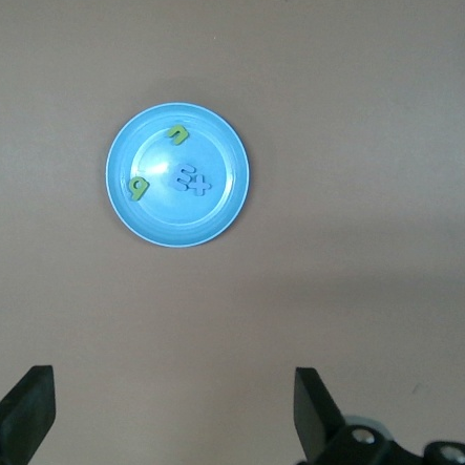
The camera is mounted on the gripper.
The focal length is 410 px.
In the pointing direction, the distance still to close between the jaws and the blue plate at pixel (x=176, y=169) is 429 millimeters.
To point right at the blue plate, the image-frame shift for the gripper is up.
